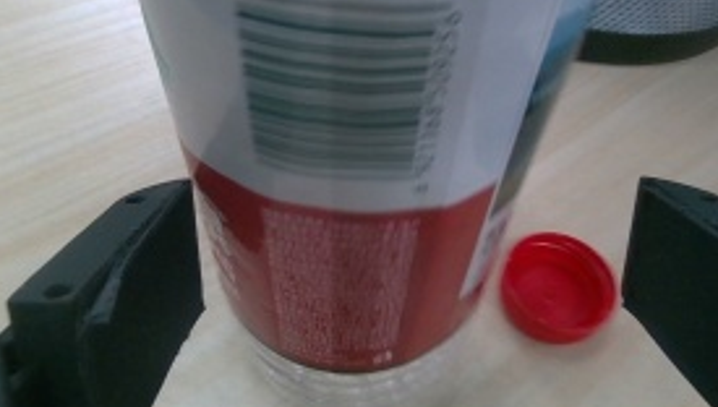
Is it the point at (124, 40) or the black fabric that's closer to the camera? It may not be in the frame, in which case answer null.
null
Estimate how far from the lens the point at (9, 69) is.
about 22.3 cm
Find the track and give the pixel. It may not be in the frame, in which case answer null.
null
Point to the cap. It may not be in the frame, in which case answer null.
(560, 288)
